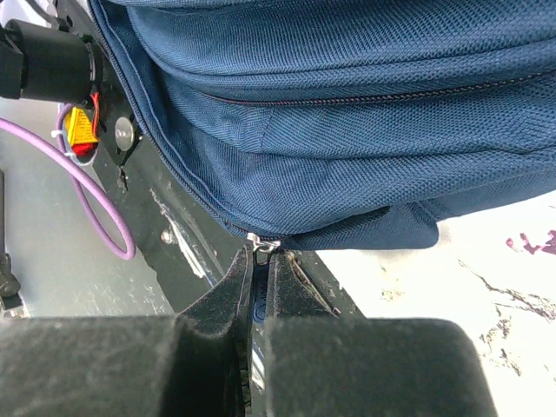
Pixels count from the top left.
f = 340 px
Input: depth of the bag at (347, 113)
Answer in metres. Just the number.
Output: 0.120
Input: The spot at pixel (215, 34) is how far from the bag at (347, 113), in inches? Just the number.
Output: 2.3
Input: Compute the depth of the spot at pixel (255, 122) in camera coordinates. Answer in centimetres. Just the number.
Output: 13.7
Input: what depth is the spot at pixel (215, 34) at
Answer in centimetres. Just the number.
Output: 12.8
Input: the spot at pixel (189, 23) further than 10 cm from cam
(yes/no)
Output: Yes.
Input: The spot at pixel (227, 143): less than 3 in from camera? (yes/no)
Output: No.
